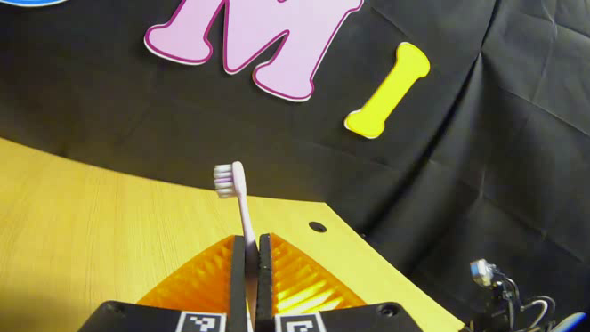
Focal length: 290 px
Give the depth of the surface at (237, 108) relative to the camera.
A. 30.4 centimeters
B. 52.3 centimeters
B. 52.3 centimeters
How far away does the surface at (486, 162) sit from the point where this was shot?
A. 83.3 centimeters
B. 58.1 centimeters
A. 83.3 centimeters
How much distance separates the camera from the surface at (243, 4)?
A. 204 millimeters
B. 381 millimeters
B. 381 millimeters
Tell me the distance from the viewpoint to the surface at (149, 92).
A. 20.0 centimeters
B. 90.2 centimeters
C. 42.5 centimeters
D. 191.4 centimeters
C. 42.5 centimeters
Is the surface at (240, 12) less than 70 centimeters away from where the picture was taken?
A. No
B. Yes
B. Yes
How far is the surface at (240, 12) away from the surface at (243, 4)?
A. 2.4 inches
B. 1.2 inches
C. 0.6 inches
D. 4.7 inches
C. 0.6 inches
